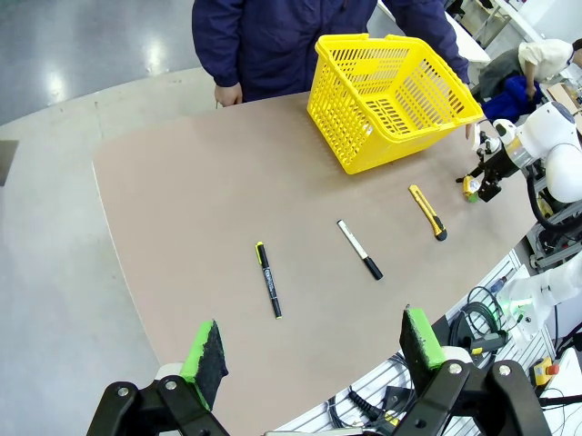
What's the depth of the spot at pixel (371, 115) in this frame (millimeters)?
507
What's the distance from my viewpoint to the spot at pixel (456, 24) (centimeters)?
136.5
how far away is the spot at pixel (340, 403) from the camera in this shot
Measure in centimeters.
62.7
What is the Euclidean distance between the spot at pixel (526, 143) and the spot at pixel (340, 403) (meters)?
0.695
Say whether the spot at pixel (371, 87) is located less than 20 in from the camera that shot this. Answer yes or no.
No
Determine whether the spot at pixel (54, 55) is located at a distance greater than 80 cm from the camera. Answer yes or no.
Yes
